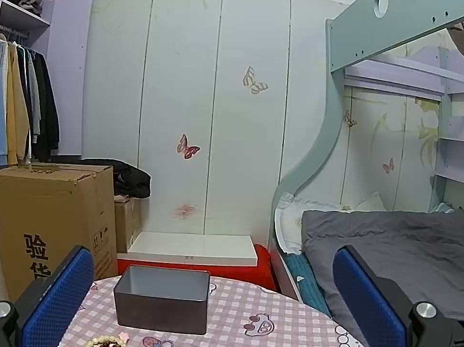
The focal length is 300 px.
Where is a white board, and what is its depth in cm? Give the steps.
Pixel: (252, 69)
Edges: (213, 112), (284, 118)
Apparent size = √((284 − 213)² + (118 − 112)²) = 71 px
Physical size ≈ 38.6 cm
Distance from the camera = focal length × physical size / apparent size = 300 × 38.6 / 71 = 163.1 cm
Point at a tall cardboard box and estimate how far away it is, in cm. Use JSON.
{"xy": [51, 208], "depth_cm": 92.2}
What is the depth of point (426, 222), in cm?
124.0
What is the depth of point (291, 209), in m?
1.56
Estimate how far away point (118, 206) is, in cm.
131.3
